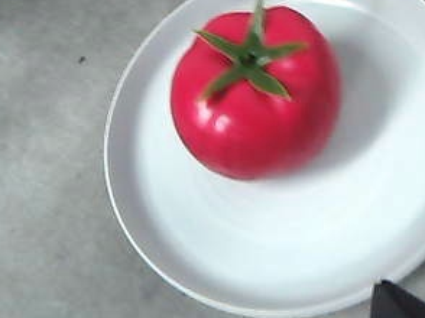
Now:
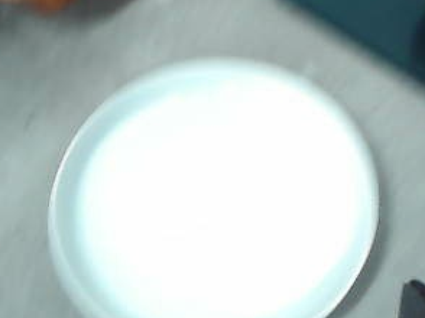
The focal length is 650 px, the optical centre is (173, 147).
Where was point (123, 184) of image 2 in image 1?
hidden
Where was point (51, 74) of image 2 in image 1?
[100, 4]
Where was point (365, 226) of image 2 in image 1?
out of view
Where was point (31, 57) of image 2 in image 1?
out of view
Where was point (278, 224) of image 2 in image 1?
[363, 151]
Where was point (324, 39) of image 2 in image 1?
out of view
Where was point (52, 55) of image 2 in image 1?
out of view
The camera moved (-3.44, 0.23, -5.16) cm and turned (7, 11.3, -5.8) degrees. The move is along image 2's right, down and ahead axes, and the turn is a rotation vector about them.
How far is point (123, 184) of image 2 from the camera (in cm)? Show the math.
Same point in image 1: hidden, so can't triangulate
Depth by eye ≈ 40.1 cm
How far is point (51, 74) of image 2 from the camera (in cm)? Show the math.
Same point in image 1: (100, 4)
Lens distortion: small
Without the rotation = (100, 4) rotated by (-7, -11.3, 5.8) degrees = (-20, 68)
Shift in x = -20 - 51 = -71 px
Pixels from centre = -20 - 173 = -193 px
Depth = (focal length · move right - pixels from centre · move ahead) / shift = (650 · (-3.44) - (-193) · (-5.16)) / (-71) = (-2236 - 995.88) / (-71) = -3231.88 / (-71) = 45.5 cm
